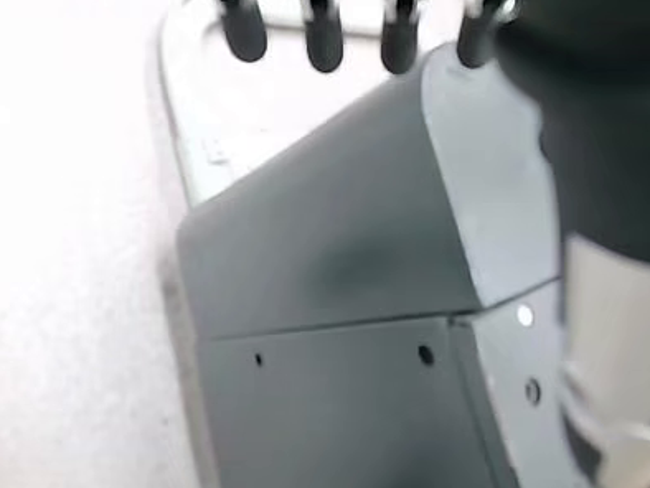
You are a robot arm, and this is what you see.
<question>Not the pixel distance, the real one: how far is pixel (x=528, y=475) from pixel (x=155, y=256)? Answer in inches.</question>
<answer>17.6 inches</answer>
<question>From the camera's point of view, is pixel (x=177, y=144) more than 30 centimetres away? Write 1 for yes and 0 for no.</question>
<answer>1</answer>
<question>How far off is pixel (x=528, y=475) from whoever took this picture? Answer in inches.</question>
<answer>8.2 inches</answer>
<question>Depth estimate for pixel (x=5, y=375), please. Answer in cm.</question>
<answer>47.3 centimetres</answer>
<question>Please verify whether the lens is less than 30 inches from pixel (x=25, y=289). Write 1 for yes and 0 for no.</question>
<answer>1</answer>
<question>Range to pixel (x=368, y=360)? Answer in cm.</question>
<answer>27.7 centimetres</answer>
